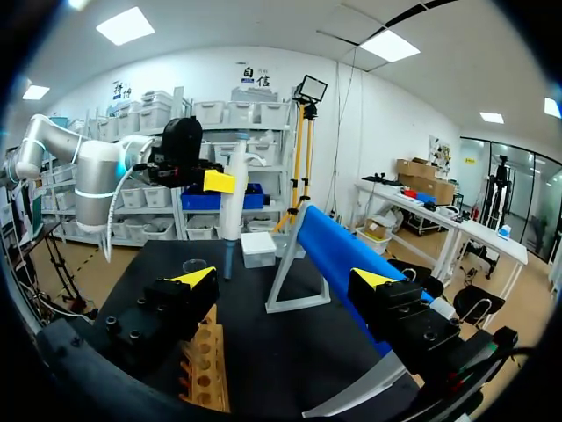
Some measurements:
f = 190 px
Looking at this photo, what's the depth of pixel (x=340, y=69)? Answer in centimetres. No need to be exact. Answer: 215
please estimate depth for pixel (x=377, y=147)
Answer in centimetres. No need to be exact. Answer: 268
How far apart are pixel (x=317, y=261) and pixel (x=377, y=147) in real space, point to point? Answer in centimetres. No need to be exact. Answer: 302
Give an estimate of the distance between pixel (x=302, y=320) and pixel (x=254, y=88). Answer in centimetres. No need to be exact. Answer: 242
Pixel (x=322, y=101) — depth? Answer in centimetres. No need to be exact. Answer: 226
